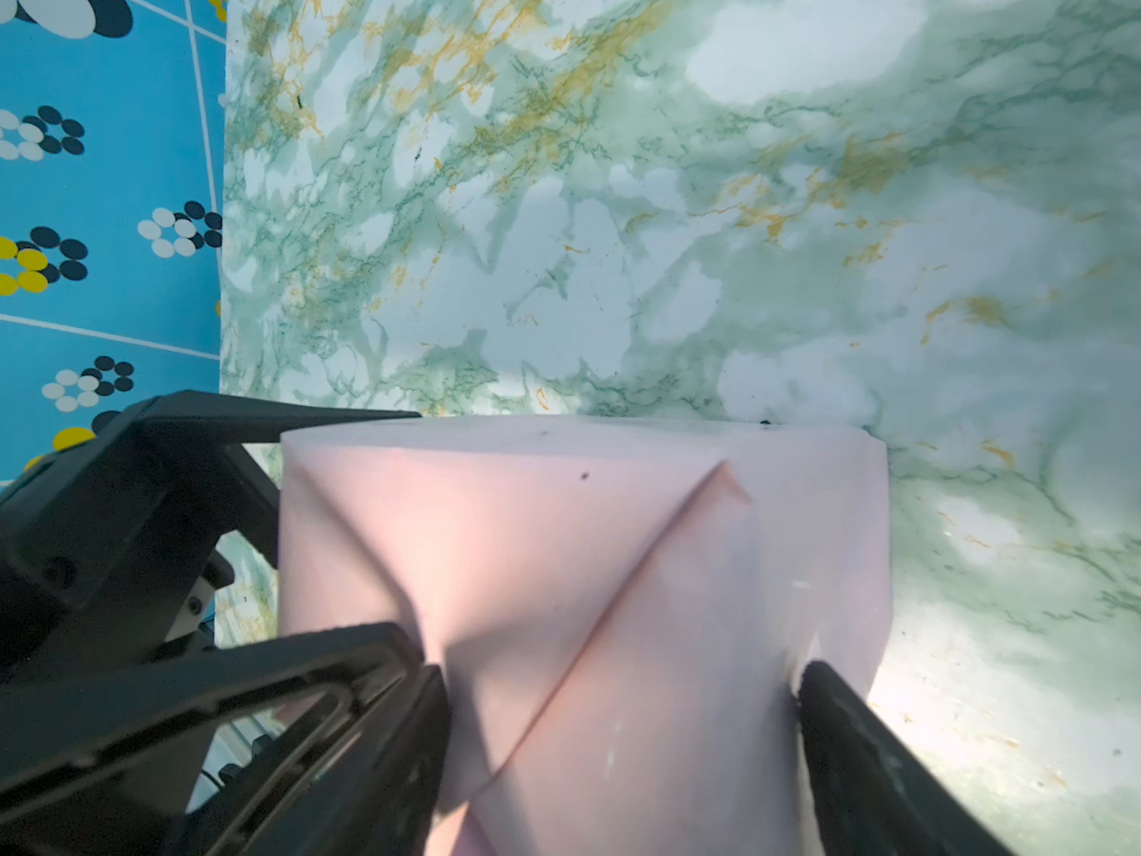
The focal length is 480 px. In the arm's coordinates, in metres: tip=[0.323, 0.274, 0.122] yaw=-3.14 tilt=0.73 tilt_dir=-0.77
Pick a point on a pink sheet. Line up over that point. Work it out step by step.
Pink sheet: at (623, 572)
Where the gripper would land: (618, 687)
Offset right in the picture ~ 0.012 m
Offset up in the picture ~ 0.027 m
Picture right, in the arm's axes = (cos(yaw), sin(yaw)) = (cos(-3.14), sin(-3.14)) = (-1.000, -0.002)
Picture up, in the arm's axes = (-sin(yaw), cos(yaw)) = (0.002, -1.000)
Move = offset right * picture right + offset up * picture up = 0.012 * (-1.000, -0.002) + 0.027 * (0.002, -1.000) = (-0.012, -0.027) m
New position = tip + move = (0.323, 0.274) + (-0.012, -0.027) = (0.311, 0.247) m
Length of the move = sqrt((-0.012)**2 + (-0.027)**2) = 0.030 m
Lined up before the move (within 0.02 m)? 0.030 >= 0.02, so no
